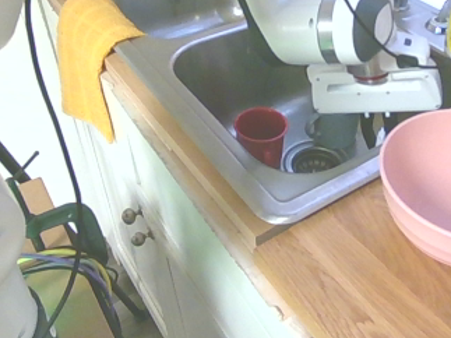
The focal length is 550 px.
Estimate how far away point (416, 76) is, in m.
0.79
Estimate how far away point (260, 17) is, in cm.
69.2
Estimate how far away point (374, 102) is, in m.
0.84
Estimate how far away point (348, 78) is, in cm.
83.5
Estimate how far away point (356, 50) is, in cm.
67.4
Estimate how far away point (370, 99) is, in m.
0.84
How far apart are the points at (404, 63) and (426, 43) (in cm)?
5.4
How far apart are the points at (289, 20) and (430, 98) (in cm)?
25.5
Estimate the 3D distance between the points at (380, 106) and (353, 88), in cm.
4.9
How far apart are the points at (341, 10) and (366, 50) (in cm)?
5.9
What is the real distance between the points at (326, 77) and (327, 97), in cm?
3.5
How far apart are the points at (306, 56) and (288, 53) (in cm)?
2.4
